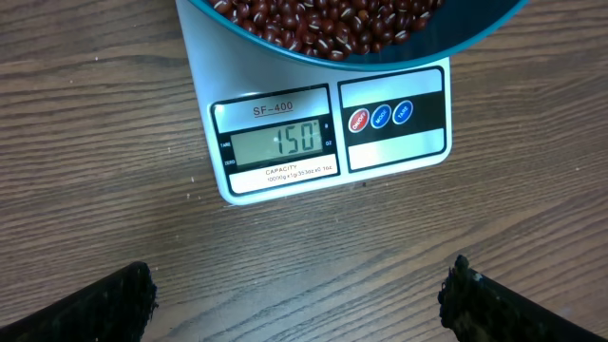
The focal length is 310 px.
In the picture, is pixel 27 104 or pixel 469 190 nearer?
pixel 27 104

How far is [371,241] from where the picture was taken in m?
0.22

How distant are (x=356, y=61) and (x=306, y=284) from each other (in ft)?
0.51

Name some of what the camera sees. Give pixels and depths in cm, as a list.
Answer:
- display (282, 142): 18.3 cm
- scale (389, 147): 19.7 cm

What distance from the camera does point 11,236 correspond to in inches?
7.13

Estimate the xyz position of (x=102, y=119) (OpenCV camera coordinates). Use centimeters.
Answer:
(-12.1, -3.1, 18.2)

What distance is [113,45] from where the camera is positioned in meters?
0.18

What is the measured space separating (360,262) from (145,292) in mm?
157

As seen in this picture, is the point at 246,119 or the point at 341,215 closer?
the point at 246,119

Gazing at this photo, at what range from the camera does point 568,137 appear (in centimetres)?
23.6

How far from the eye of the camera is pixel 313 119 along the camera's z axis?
0.602 feet

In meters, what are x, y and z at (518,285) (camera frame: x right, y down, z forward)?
(0.170, 0.091, 0.245)

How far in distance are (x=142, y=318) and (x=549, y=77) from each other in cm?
29.1

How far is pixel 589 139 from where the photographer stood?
0.24m

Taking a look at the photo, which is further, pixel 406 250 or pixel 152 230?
pixel 406 250

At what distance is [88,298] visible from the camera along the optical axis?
69mm

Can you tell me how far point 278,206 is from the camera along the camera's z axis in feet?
0.67

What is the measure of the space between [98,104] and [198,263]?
0.12m
